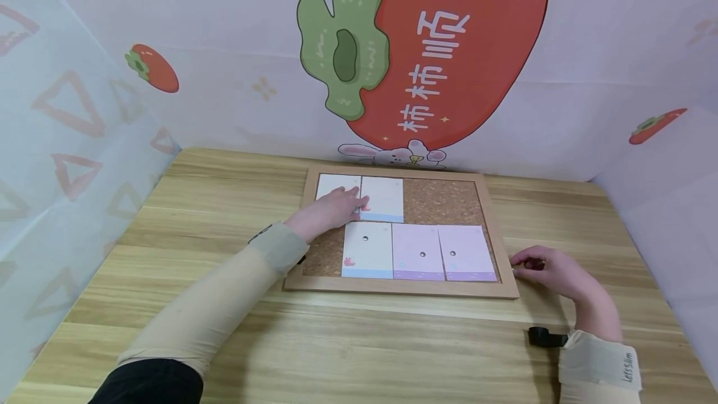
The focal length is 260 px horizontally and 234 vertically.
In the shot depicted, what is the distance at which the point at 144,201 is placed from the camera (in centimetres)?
53.3

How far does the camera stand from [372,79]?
42.5 centimetres

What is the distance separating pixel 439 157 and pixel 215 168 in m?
0.496

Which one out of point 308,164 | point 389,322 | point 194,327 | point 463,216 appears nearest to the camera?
point 194,327

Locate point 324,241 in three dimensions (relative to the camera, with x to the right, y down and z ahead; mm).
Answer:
(-77, 83, 490)

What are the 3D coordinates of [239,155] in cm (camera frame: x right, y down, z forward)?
(-29.5, -12.0, 62.0)

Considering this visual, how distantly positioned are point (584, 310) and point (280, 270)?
43.1cm

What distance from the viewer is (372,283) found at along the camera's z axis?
44.8cm

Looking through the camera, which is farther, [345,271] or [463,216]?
[463,216]

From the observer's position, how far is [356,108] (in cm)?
47.3

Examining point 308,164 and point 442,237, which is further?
point 308,164

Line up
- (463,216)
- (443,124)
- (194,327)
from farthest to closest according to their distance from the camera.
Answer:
(463,216), (443,124), (194,327)

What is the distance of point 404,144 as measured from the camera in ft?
1.760

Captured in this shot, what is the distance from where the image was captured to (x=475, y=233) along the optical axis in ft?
1.695

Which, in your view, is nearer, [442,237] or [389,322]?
[389,322]

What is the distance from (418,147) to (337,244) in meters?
0.273

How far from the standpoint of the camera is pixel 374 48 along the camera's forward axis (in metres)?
0.381

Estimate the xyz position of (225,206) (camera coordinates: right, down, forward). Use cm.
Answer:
(-28.5, 1.0, 53.6)

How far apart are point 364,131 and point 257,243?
308 millimetres

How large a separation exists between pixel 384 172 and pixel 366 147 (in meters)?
0.084

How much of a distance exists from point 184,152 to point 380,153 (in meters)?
0.455

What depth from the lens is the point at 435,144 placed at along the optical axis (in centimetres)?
53.6

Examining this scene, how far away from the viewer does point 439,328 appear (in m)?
0.428
